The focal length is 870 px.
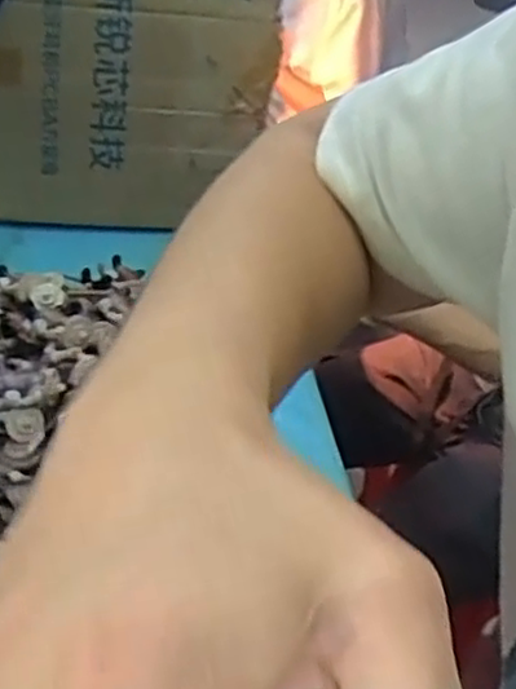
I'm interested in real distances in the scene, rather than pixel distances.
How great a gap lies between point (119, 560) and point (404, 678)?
49 millimetres

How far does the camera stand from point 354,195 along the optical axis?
30.6 centimetres

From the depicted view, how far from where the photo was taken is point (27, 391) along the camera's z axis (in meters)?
0.623

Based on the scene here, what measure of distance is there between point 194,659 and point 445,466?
935 millimetres

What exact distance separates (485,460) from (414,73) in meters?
0.761

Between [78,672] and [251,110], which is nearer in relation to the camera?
[78,672]

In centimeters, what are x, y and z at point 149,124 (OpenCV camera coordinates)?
(-12.5, -25.4, 99.2)

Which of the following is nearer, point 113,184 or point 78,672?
point 78,672

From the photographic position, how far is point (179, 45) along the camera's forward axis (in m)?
0.959

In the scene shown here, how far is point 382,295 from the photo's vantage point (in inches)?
13.63

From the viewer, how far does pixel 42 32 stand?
912 mm

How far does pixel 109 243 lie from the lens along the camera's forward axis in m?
1.068

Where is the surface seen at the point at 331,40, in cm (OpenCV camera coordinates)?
(12.5, -51.3, 145.8)

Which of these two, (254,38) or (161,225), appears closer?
(254,38)

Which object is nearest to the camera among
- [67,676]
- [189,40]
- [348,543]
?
[67,676]

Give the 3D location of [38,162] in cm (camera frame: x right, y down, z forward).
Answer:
(-25.6, -21.2, 99.7)

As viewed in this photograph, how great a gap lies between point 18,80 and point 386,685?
0.905 m

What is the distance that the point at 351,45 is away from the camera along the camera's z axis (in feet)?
4.816

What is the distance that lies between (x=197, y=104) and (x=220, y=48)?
6.8 centimetres

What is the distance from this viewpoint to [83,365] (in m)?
0.641

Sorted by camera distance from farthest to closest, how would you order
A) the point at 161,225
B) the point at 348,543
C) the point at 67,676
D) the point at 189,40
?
the point at 161,225
the point at 189,40
the point at 348,543
the point at 67,676

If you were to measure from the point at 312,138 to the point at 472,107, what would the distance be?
0.073 metres

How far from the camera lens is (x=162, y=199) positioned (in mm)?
1047
